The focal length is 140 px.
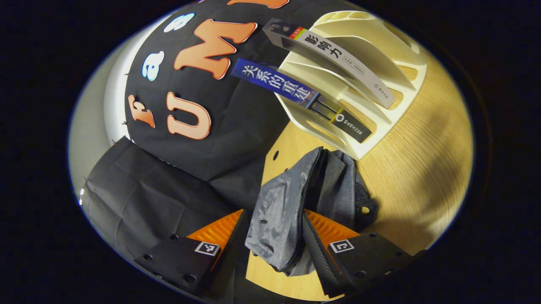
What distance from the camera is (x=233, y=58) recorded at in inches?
17.13

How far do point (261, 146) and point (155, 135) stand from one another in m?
0.810

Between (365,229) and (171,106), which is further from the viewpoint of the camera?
(171,106)

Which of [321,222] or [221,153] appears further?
[221,153]

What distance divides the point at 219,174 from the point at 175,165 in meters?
0.412

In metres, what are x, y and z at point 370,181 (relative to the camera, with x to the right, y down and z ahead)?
(0.159, 0.049, 0.167)

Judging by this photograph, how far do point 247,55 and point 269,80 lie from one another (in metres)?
0.473

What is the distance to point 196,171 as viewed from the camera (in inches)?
36.98

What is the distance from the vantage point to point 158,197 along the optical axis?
0.668 m

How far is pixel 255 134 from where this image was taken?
28.66 inches

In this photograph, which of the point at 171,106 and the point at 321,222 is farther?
the point at 171,106

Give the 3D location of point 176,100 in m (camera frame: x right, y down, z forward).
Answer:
(-0.516, -0.342, 0.564)

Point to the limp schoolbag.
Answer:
(296,202)

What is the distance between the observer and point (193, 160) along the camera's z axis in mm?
868

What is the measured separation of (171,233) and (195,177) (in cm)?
55.6

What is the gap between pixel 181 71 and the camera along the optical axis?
17.98 inches

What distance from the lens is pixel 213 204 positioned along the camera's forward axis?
86.6cm

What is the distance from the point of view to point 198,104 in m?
0.592
